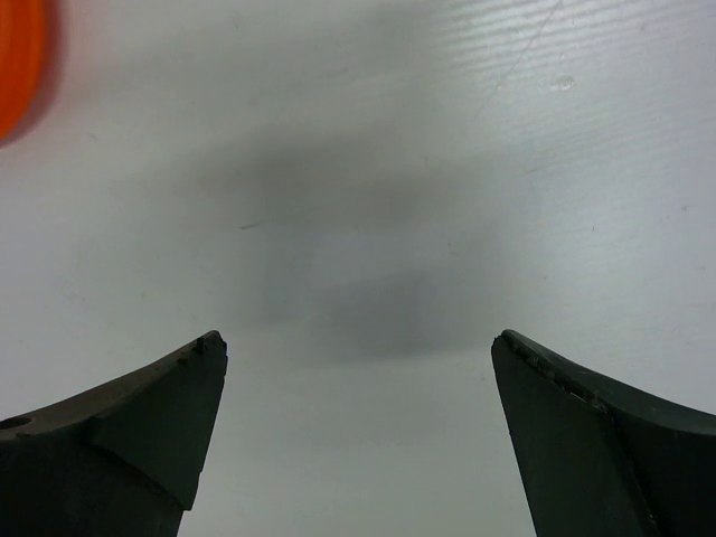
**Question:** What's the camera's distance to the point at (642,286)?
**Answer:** ~8.0 inches

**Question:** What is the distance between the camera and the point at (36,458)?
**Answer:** ~2.5 inches

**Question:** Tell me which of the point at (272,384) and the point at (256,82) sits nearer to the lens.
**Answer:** The point at (256,82)

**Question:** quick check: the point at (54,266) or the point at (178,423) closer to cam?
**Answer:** The point at (178,423)

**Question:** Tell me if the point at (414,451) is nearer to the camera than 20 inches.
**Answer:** Yep

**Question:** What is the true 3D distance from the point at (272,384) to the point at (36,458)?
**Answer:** ~7.7 inches

